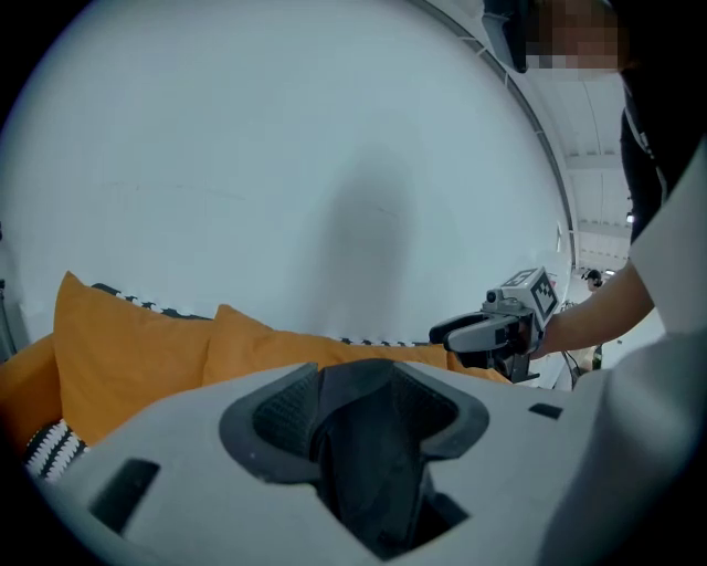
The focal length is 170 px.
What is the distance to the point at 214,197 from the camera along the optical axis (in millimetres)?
289

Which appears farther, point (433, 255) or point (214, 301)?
point (433, 255)

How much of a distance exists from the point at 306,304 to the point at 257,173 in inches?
13.32

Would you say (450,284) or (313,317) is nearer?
(313,317)

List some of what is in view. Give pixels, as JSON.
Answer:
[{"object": "black strap", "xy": [370, 465]}]

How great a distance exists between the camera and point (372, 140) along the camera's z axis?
0.368 meters

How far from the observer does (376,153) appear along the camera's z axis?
1.239ft

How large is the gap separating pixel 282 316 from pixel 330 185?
34.4 cm

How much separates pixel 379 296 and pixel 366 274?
0.076 metres

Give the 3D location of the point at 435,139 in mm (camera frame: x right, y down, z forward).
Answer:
(275, -484, 421)

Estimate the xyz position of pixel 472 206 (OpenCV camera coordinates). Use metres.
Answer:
(0.447, -0.293, 0.518)

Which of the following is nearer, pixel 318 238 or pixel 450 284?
pixel 318 238

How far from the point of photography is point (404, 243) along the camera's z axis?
45.3cm

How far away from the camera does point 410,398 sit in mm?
73

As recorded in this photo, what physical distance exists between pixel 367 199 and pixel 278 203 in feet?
0.707

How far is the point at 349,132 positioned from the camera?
34.6 centimetres

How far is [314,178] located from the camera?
0.350m

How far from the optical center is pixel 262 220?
338 millimetres
